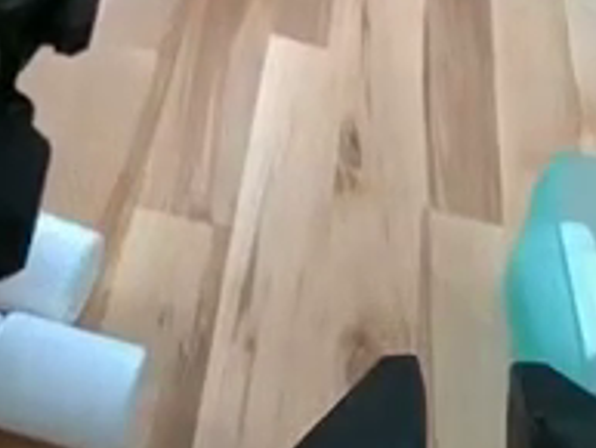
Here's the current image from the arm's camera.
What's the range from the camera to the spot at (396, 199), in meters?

0.492 meters

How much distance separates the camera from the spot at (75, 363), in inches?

13.8 inches

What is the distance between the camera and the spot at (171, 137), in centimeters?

48.3 centimeters

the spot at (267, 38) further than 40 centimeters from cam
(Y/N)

Y

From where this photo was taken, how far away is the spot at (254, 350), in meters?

0.415 meters

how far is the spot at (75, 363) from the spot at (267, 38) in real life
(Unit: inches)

10.1 inches

